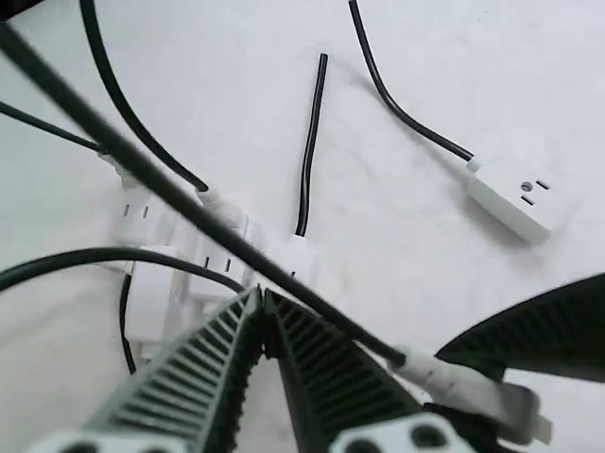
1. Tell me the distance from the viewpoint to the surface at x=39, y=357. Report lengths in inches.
8.9 in
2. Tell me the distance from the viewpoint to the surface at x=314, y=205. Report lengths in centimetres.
21.8 cm
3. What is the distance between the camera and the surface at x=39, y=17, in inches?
11.0 in
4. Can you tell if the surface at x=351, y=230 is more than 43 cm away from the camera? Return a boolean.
False
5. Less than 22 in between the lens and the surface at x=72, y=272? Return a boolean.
True
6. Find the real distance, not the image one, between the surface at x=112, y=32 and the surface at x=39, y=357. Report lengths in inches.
7.6 in
